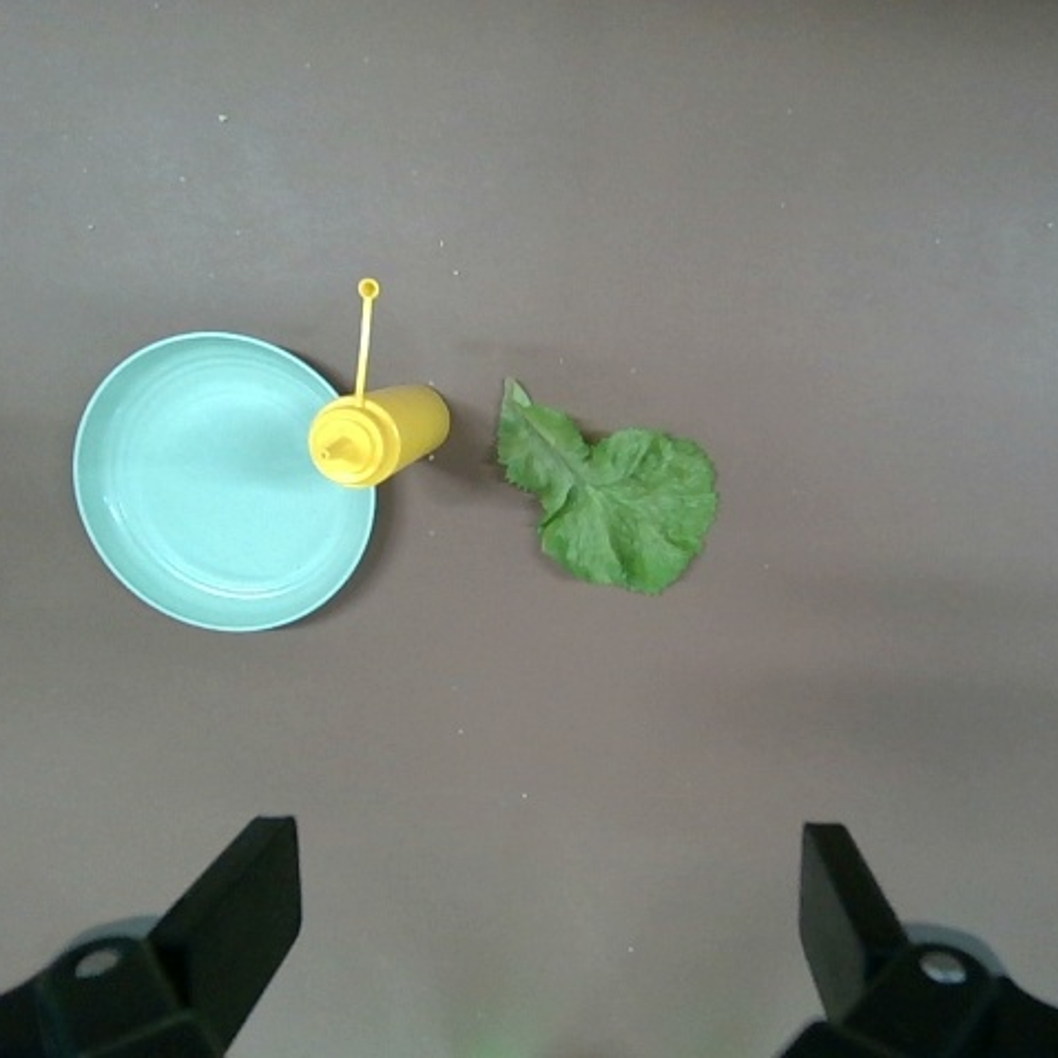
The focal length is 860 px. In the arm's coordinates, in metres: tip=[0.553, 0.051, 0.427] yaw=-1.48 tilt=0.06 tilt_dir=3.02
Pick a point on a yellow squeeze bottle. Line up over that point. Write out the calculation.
Yellow squeeze bottle: at (366, 437)
Going straight down, the gripper lands at: (599, 511)
Error right in the image ≈ -0.111 m
Error up in the image ≈ 0.060 m
Image right, in the arm's axes = (cos(yaw), sin(yaw)) = (cos(-1.48), sin(-1.48)) = (0.091, -0.996)
Image up, in the arm's axes = (-sin(yaw), cos(yaw)) = (0.996, 0.091)
Move = error right × image right + error up × image up = -0.111 × (0.091, -0.996) + 0.060 × (0.996, 0.091) = (0.050, 0.116) m
Target = tip + move = (0.553, 0.051) + (0.050, 0.116) = (0.603, 0.167) m
Length of the move = √(0.050² + 0.116²) = 0.126 m
Lined up before moving (within 0.02 m)? 0.126 ≥ 0.02, so no
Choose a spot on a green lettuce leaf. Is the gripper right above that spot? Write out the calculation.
Green lettuce leaf: at (625, 499)
Going straight down, the gripper lands at: (599, 511)
Error right in the image ≈ 0.018 m
Error up in the image ≈ 0.007 m
Image right, in the arm's axes = (cos(yaw), sin(yaw)) = (cos(-1.48), sin(-1.48)) = (0.091, -0.996)
Image up, in the arm's axes = (-sin(yaw), cos(yaw)) = (0.996, 0.091)
Move = error right × image right + error up × image up = 0.018 × (0.091, -0.996) + 0.007 × (0.996, 0.091) = (0.009, -0.017) m
Target = tip + move = (0.553, 0.051) + (0.009, -0.017) = (0.562, 0.034) m
Length of the move = √(0.009² + (-0.017)²) = 0.019 m
Lined up (within 0.02 m)? 0.019 < 0.02, so yes
